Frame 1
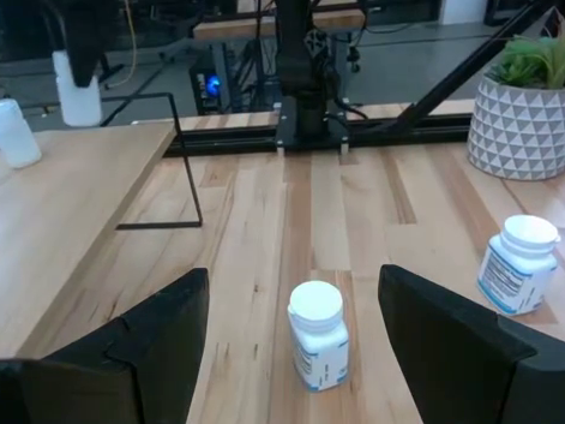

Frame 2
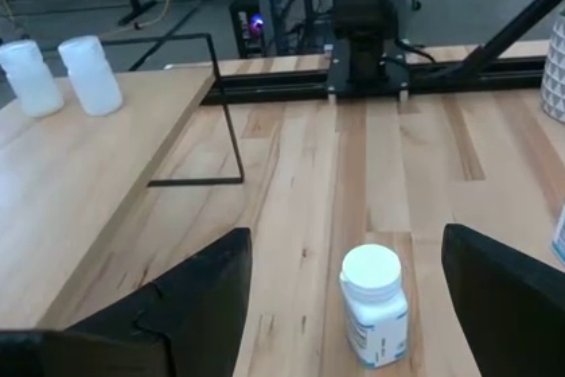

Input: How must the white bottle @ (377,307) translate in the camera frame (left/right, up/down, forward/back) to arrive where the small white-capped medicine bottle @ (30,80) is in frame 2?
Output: Left 285 millimetres, up 169 millimetres and forward 85 millimetres.
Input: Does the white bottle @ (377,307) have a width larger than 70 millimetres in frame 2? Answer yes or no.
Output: No.
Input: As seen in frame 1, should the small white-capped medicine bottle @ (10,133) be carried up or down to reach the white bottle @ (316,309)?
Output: Down.
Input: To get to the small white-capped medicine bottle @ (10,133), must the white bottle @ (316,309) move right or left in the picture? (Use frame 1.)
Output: Left.
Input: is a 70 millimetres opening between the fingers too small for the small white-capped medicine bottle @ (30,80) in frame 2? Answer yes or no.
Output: No.
